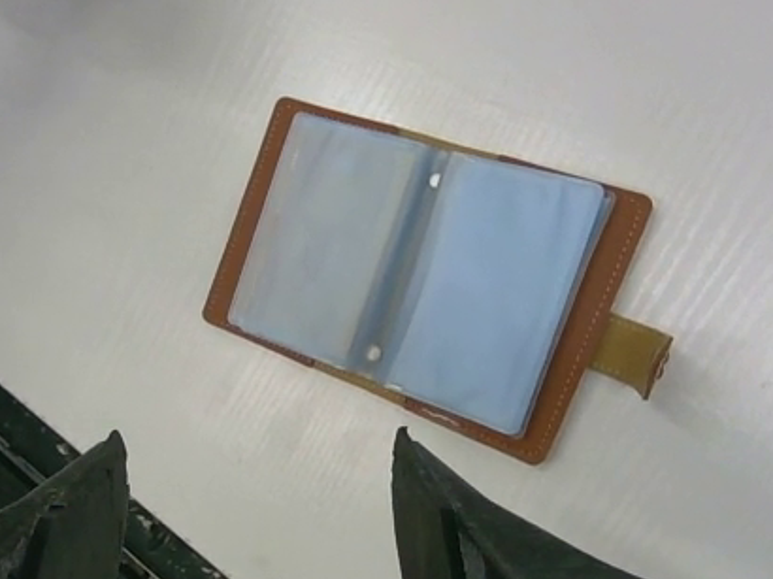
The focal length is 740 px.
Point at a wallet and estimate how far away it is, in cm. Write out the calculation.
Pixel: (444, 274)
Endpoints: (241, 207), (666, 357)
Size in the image = √((666 - 241)² + (357 - 207)²) = 451 px
Actual size ≈ 18.1 cm
Depth = focal length × actual size / size in the image = 740 × 18.1 / 451 = 29.7 cm
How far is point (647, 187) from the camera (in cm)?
26.3
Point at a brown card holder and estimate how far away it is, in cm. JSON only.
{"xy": [628, 349], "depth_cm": 26.3}
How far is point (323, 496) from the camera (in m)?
0.316
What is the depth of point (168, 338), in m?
0.349
